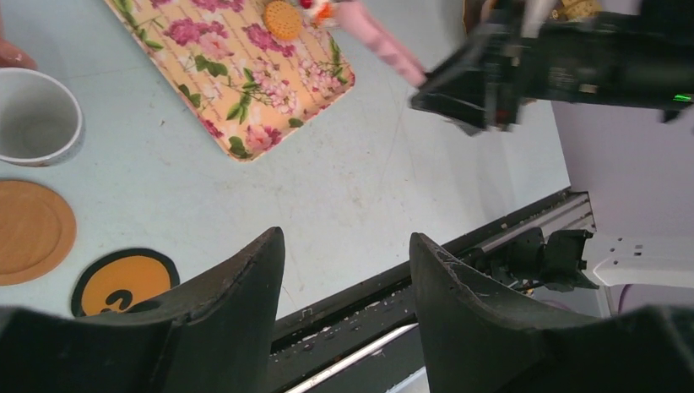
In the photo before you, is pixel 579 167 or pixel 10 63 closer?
pixel 10 63

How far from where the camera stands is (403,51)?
12.67 inches

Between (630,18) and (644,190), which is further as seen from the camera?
(644,190)

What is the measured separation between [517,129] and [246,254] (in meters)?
0.710

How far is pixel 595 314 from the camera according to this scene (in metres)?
0.782

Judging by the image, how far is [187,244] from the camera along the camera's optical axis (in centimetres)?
38.6

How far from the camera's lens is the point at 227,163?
416 millimetres

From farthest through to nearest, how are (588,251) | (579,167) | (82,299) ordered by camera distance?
(579,167), (588,251), (82,299)

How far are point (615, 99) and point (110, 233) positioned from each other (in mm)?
444

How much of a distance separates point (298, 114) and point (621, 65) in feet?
1.095

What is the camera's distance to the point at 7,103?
0.931 feet

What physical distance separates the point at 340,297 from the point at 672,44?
39.9cm

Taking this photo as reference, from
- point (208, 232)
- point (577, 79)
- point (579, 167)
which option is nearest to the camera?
point (577, 79)

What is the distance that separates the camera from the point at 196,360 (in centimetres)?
6.5

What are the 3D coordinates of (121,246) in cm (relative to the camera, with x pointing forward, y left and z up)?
(35.6, 22.2, -4.9)

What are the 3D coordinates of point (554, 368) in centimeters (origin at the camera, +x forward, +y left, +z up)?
(4.9, -2.8, -2.3)

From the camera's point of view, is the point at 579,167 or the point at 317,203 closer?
the point at 317,203

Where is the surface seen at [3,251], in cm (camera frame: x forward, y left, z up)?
(30.8, 29.1, -4.7)

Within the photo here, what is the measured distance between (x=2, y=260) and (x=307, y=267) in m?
0.285

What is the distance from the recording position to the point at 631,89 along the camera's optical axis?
24.2cm

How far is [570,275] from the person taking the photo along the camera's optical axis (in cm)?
52.0

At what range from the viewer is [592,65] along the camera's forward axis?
0.801ft

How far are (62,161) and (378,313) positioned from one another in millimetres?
392
